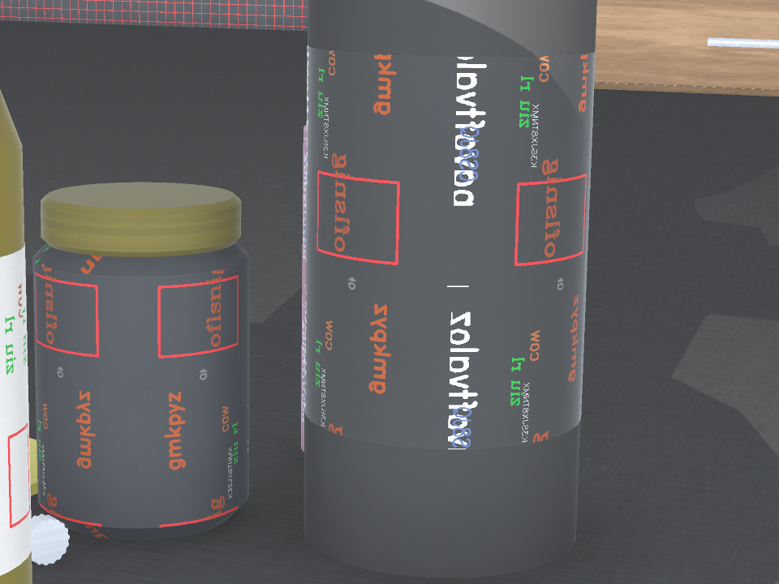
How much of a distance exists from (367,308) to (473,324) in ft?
0.104

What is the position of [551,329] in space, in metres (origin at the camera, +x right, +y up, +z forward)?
(0.048, -0.011, 0.531)

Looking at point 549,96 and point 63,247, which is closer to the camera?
point 549,96

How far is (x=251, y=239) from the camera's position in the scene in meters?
1.125

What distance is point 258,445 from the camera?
0.669 m

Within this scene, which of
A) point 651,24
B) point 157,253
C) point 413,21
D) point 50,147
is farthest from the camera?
point 651,24

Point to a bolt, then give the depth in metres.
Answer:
[48, 539], 0.537 metres

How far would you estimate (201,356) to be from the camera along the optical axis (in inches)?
21.71

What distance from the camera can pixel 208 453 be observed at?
0.559 metres

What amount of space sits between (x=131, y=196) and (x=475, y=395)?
13.0cm

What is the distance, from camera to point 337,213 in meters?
0.527

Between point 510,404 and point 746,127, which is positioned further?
point 746,127

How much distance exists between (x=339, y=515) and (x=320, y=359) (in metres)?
0.048

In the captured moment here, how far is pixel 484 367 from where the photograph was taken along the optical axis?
1.711 feet

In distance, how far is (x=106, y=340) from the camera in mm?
543

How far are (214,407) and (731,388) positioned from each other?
29.2cm

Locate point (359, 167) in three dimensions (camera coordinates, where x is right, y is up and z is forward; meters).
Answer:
(-0.009, 0.036, 0.518)

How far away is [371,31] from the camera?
50.9 centimetres
